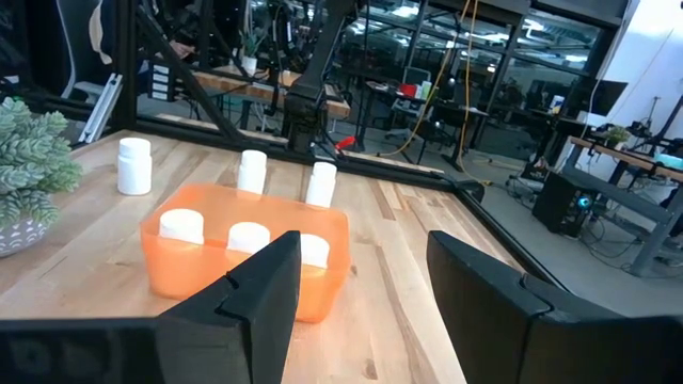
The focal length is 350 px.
Which way and how far, horizontally and vertically, to line the fingers up with the orange basket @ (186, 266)?
Needs 0.140 meters to the left and 0.107 meters down to point at the orange basket.
Along the gripper's pointing direction, would the orange basket lie beyond a 0.24 meters advance? Answer yes or no.
no
